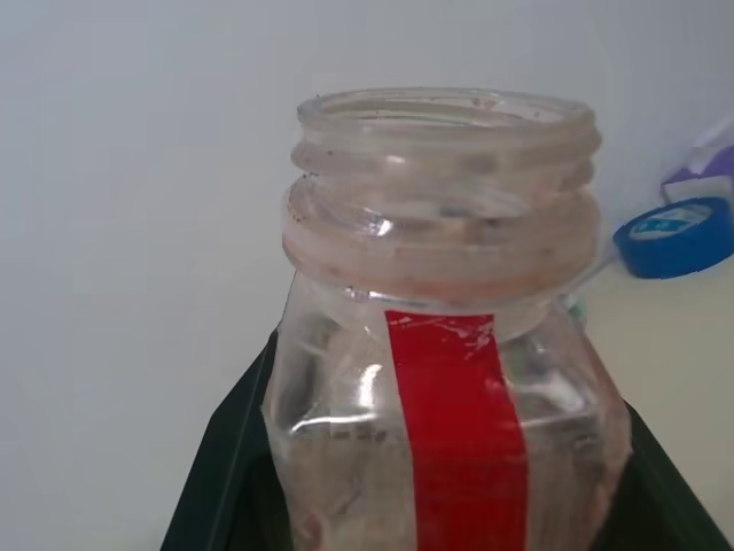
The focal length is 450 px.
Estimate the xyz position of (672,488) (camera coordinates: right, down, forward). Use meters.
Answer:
(0.044, 0.030, 0.064)

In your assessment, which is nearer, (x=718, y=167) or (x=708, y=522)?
(x=708, y=522)

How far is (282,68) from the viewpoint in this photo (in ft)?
1.490

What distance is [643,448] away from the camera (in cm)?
7.1

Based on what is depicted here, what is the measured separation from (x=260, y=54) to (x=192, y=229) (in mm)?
190

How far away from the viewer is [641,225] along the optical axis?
21.62 inches

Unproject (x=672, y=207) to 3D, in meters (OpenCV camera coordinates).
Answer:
(0.384, -0.089, 0.565)

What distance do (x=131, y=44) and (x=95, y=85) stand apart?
51 mm

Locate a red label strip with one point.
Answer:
(459, 448)

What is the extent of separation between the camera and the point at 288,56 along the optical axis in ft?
1.488

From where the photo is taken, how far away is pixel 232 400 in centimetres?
7.3

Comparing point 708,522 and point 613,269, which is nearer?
point 708,522

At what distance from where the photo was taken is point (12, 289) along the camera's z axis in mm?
435

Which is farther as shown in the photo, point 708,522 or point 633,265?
point 633,265

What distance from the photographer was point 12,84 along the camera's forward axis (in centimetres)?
40.1

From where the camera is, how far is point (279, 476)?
63 mm

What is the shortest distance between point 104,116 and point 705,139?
681mm

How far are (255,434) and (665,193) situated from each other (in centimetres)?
69.3
